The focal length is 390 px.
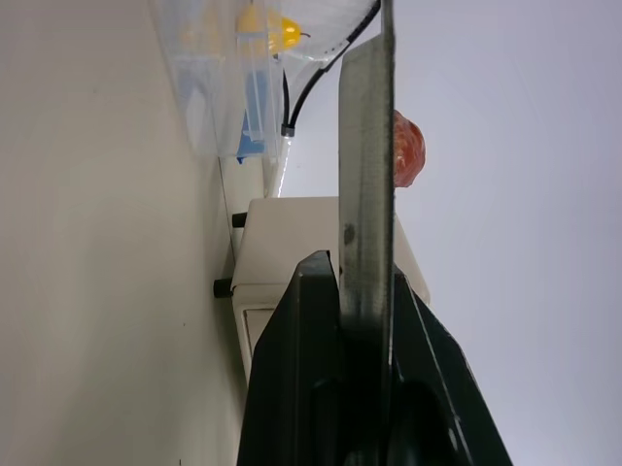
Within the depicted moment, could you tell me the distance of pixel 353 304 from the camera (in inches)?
2.41

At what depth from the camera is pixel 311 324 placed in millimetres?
66

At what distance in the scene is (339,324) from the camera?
6.4 cm
